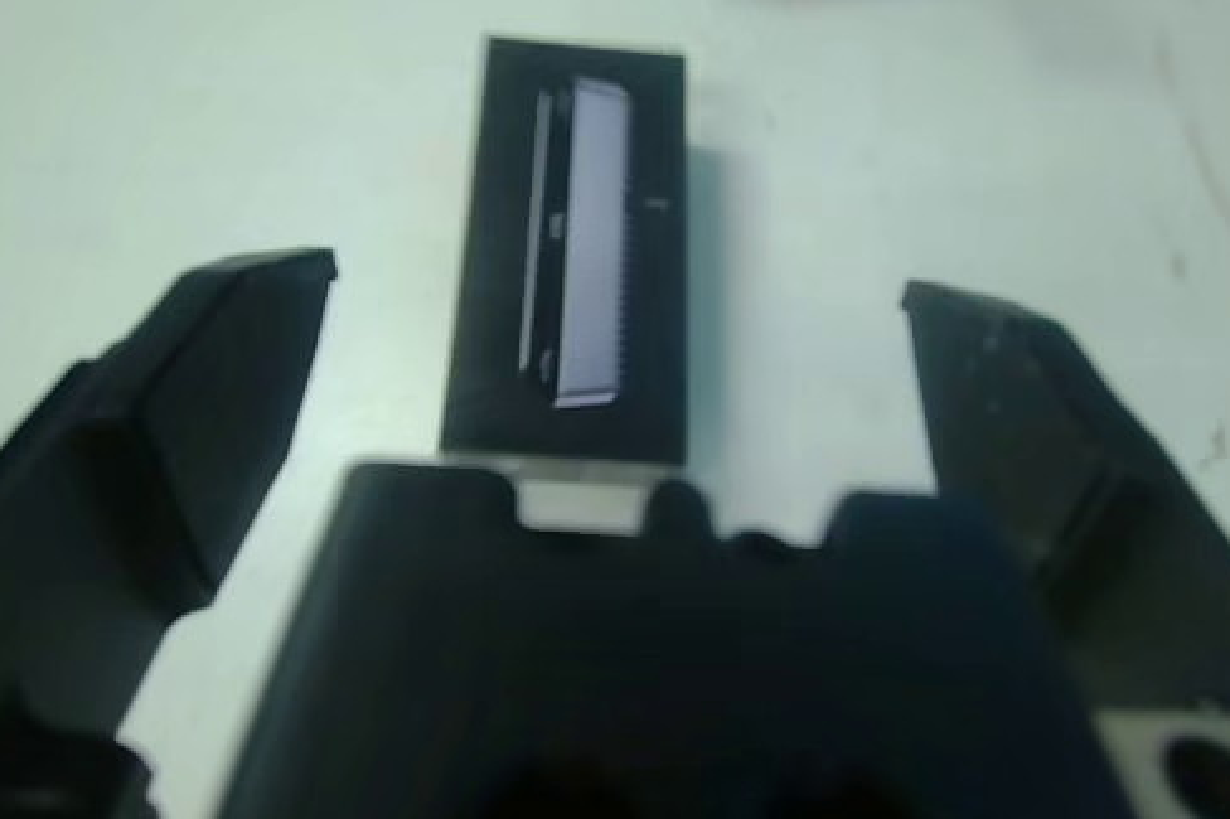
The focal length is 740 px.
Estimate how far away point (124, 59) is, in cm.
27.8
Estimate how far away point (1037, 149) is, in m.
0.23
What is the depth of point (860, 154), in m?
0.23
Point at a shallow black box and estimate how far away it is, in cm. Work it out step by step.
Position in the image: (568, 374)
Edge pixels: (468, 251), (683, 273)
Span in pixels = sqrt((683 - 468)^2 + (273 - 251)^2) = 216 px
True span ≈ 5.9 cm
Distance = focal length * true span / span in pixels = 740 * 5.9 / 216 = 20.2 cm
